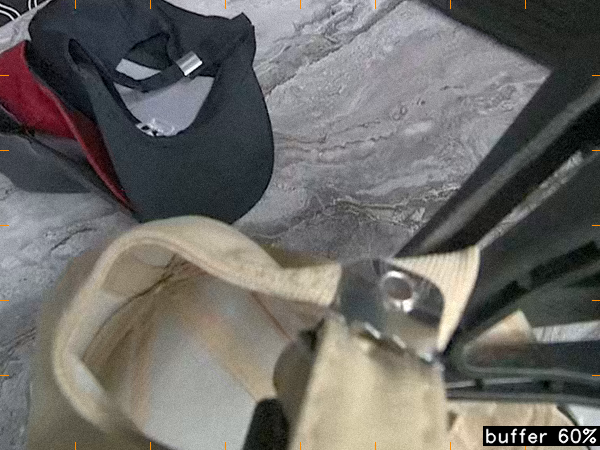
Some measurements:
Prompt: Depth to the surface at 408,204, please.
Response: About 48.6 centimetres.

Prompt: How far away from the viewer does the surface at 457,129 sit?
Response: About 52.8 centimetres.

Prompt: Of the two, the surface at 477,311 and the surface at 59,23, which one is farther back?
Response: The surface at 59,23.

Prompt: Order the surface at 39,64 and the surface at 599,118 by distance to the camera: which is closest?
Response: The surface at 599,118.

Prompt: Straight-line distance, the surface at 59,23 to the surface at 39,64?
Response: About 4.8 centimetres.

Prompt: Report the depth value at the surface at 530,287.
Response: About 11.2 centimetres.

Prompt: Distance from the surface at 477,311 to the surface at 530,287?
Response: About 1.2 centimetres.

